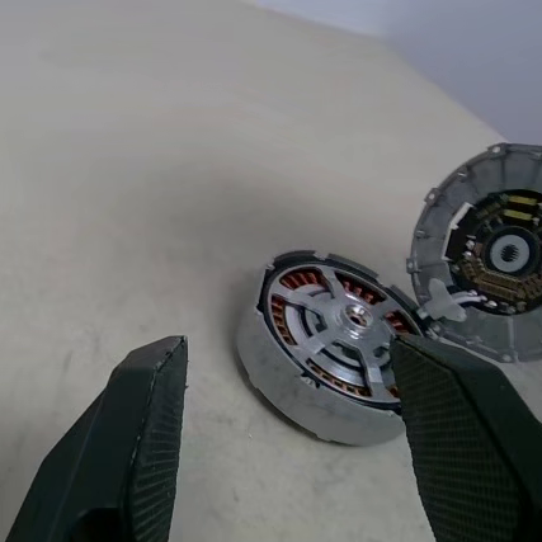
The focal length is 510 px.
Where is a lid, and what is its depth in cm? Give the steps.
Location: (528, 229)
Opposite edges: (514, 360), (531, 147)
Size in the image = sqrt((531 - 514)^2 + (360 - 147)^2) = 214 px
Real size: about 8.6 cm
Distance from the camera = focal length * real size / size in the image = 510 * 8.6 / 214 = 20.5 cm
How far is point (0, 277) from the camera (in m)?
0.21
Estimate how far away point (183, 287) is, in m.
0.25
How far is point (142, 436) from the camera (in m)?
0.07
